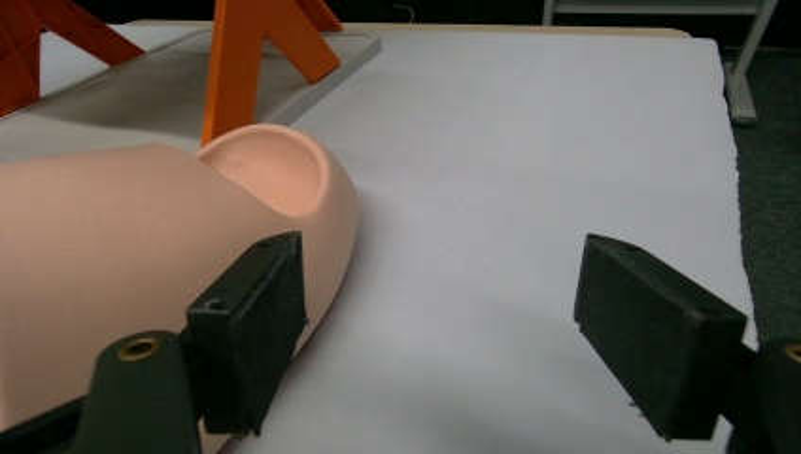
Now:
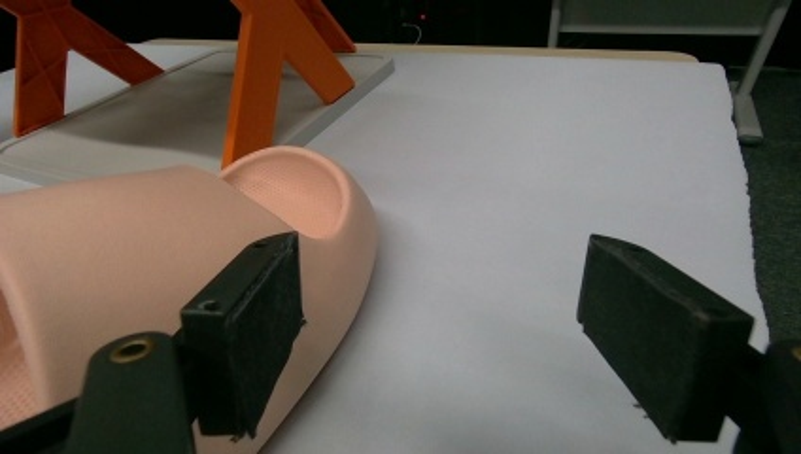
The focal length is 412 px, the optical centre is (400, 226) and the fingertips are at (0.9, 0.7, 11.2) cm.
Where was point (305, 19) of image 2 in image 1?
out of view
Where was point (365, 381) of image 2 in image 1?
[351, 363]
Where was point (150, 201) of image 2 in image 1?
[115, 178]
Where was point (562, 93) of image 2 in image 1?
[552, 70]
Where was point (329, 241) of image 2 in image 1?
[306, 219]
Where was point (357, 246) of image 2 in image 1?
[337, 226]
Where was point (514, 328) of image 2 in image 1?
[504, 312]
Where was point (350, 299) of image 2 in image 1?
[329, 280]
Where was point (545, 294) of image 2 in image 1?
[534, 277]
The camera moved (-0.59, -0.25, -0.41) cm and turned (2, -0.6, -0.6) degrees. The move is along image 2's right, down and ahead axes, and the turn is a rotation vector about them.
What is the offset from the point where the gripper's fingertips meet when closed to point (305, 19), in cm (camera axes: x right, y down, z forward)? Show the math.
Same point in image 1: out of view, so can't triangulate
Depth by eye: about 26.4 cm
Right of the camera = (x - centre x) * depth / focal length = (305 - 400) * 26.4 / 412 = -6.1 cm
Down from the camera = (y - centre y) * depth / focal length = (19 - 226) * 26.4 / 412 = -13.3 cm
Offset = (right, down, depth) - fingertips = (-6.1, -13.3, 26.4) - (0.9, 0.7, 11.2) = (-7.0, -14.0, 15.2) cm
Between the fingers? no
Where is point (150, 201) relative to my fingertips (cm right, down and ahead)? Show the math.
Same point in image 1: (115, 178)
Lens distortion: small
With the camera's turn undone = (115, 178) rotated by (-2, 0.6, 0.6) degrees = (123, 190)
Disparity in x = 123 - 150 = -27 px
Pixels from centre = 123 - 400 = -277 px
Depth = (focal length * move right - pixels from centre * move ahead) / disparity = (412 * (-0.59) - (-277) * (-0.41)) / (-27) = (-243.08 - 113.57) / (-27) = -356.65 / (-27) = 13.2 cm
Right of the camera = (x - centre x) * depth / focal length = (150 - 400) * 13.2 / 412 = -8.0 cm
Down from the camera = (y - centre y) * depth / focal length = (201 - 226) * 13.2 / 412 = -0.8 cm
Offset = (right, down, depth) - fingertips = (-8.0, -0.8, 13.2) - (0.9, 0.7, 11.2) = (-8.9, -1.5, 2.0) cm
Between the fingers? no
